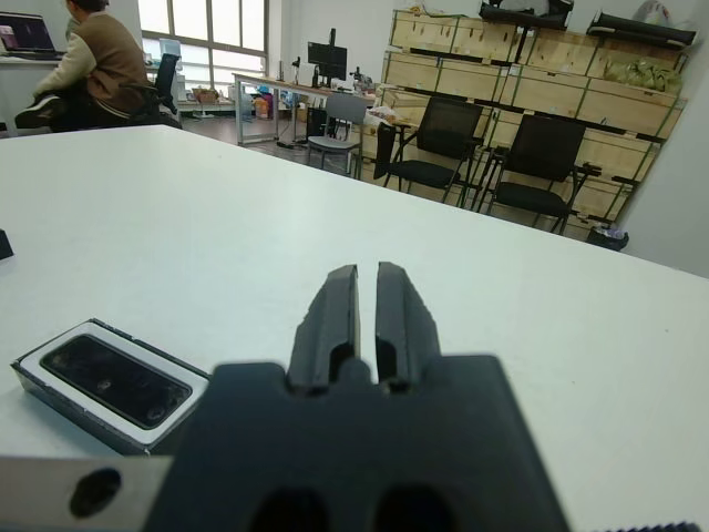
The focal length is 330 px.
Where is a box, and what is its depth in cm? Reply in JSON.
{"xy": [96, 415], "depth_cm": 15.7}
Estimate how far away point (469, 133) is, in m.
2.531
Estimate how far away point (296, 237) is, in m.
0.416
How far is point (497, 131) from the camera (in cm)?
262.5
